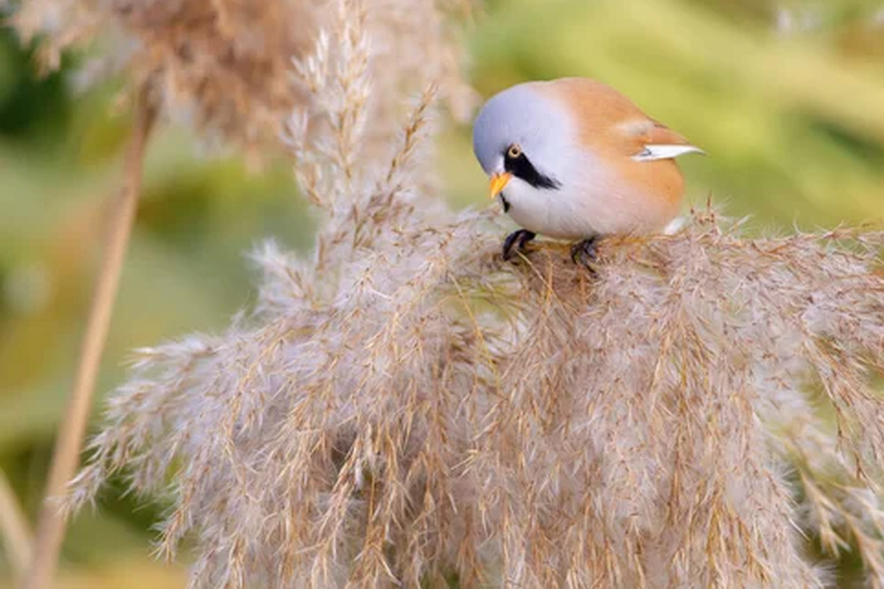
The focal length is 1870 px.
Taking the surface at (798, 254) as the reference, the surface at (208, 21) is farther away by 0.125 m.
From the viewpoint of this photo, the bird near (578, 164) is 0.616 m away.
The camera depth at the surface at (472, 369) is 0.536 m.
Seen from the camera, the surface at (574, 439) lies at a depth of 0.509 m.
